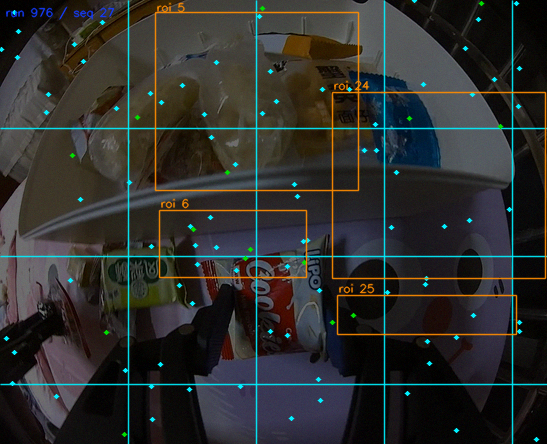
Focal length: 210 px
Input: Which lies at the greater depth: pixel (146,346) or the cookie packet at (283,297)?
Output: cookie packet at (283,297)
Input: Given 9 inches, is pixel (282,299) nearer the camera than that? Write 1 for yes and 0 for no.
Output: 1
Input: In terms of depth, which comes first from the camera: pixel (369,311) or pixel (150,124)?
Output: pixel (150,124)
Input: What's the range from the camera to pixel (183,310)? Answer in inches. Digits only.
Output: 5.1
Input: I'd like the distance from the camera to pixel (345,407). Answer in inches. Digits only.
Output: 4.3
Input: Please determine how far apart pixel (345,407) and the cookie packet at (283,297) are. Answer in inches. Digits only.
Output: 4.2
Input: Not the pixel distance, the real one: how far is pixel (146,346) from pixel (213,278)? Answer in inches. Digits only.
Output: 2.4
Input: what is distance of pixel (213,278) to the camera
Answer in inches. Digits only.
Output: 4.7
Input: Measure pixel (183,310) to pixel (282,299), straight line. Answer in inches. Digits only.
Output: 3.0
